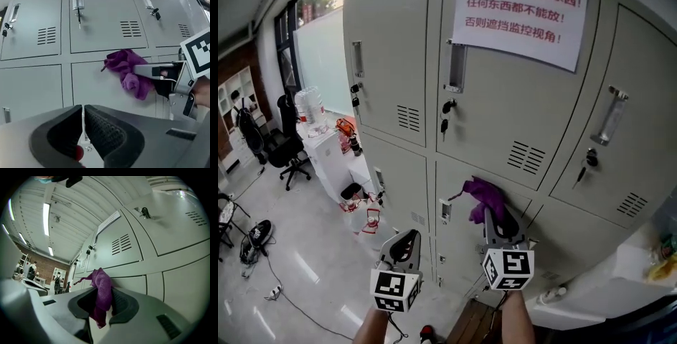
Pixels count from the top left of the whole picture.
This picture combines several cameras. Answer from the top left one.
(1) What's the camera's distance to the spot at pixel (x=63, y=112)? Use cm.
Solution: 8.9 cm
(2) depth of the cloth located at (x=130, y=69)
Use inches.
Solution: 9.8 in
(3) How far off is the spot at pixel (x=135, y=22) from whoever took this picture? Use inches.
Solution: 11.1 in
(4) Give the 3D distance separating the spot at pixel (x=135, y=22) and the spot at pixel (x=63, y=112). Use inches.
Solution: 13.6 in
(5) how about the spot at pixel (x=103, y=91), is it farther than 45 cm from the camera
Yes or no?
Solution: no
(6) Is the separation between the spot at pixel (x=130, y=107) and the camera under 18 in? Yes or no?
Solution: yes
